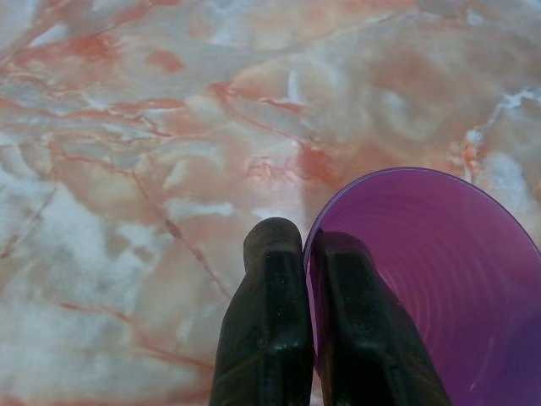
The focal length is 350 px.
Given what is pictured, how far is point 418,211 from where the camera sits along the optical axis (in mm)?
122

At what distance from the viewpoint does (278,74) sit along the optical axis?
0.250 m

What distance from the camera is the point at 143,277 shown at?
6.84 inches

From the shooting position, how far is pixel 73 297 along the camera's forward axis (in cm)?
16.6

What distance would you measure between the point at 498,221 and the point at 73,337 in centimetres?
18.2

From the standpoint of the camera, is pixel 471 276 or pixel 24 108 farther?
pixel 24 108

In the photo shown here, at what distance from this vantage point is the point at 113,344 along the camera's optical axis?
15.9 cm

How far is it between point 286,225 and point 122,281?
4.53 inches

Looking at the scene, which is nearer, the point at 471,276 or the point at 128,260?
the point at 471,276

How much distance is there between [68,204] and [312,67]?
190 millimetres

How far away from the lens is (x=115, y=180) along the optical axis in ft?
0.643

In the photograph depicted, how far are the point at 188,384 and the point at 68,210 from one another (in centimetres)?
11.1

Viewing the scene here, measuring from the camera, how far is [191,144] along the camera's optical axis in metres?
0.213

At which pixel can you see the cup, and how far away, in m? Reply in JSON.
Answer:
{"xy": [439, 278], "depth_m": 0.129}

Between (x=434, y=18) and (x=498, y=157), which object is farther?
(x=434, y=18)

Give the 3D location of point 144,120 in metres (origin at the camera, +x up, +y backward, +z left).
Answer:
(0.051, -0.217, 0.080)

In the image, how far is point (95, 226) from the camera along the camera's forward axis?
0.600ft

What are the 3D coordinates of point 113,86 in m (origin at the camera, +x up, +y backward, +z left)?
(0.076, -0.227, 0.105)
